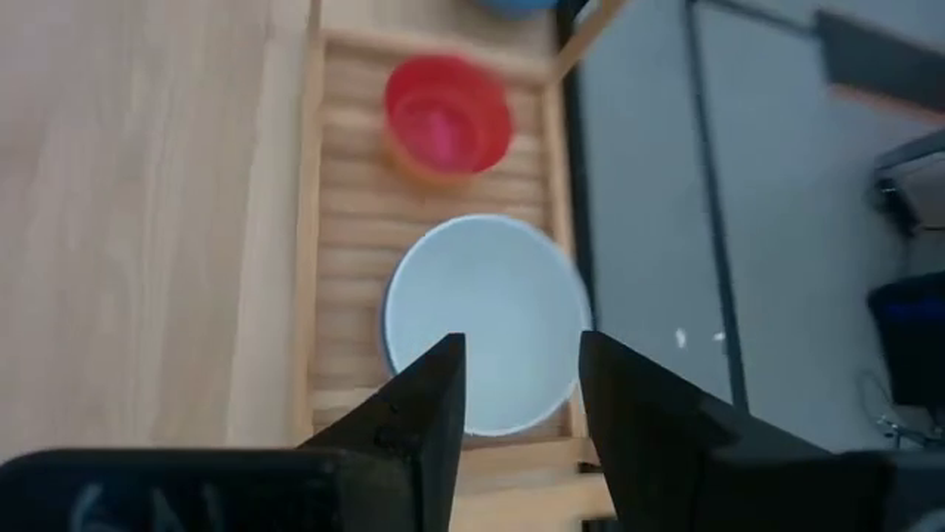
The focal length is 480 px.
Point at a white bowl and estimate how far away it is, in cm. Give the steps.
Pixel: (488, 282)
Edges: (408, 251), (572, 389)
Span in pixels = √((572 − 408)² + (389 − 251)²) = 214 px
True span ≈ 14.8 cm
Distance = focal length × true span / span in pixels = 480 × 14.8 / 214 = 33.2 cm
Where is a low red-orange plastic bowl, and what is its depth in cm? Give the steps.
Pixel: (445, 95)
Edges: (386, 119), (510, 119)
Span in pixels = 510 − 386 = 124 px
True span ≈ 11.2 cm
Distance = focal length × true span / span in pixels = 480 × 11.2 / 124 = 43.4 cm
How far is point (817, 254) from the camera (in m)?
1.895
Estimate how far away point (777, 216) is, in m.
1.863
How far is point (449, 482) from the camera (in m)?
0.081
